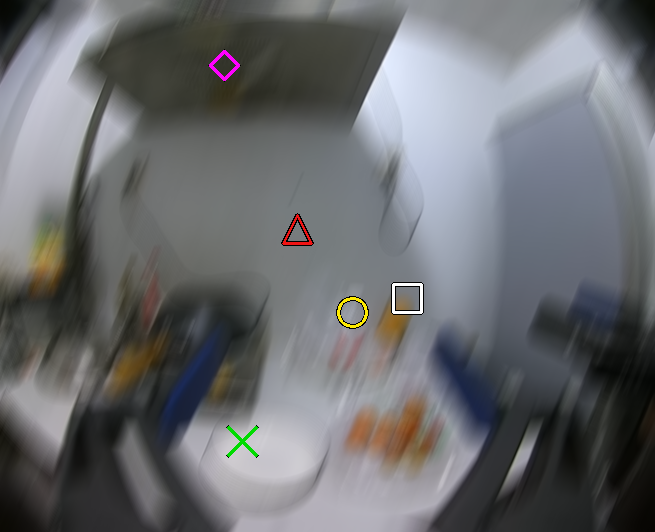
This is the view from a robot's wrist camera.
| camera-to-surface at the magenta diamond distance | 52.1 cm |
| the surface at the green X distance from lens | 32.2 cm |
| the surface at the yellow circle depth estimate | 51.0 cm |
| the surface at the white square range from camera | 88.2 cm |
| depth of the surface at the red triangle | 83.3 cm |
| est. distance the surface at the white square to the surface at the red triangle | 46.5 cm |
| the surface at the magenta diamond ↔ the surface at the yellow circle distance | 77.1 cm |
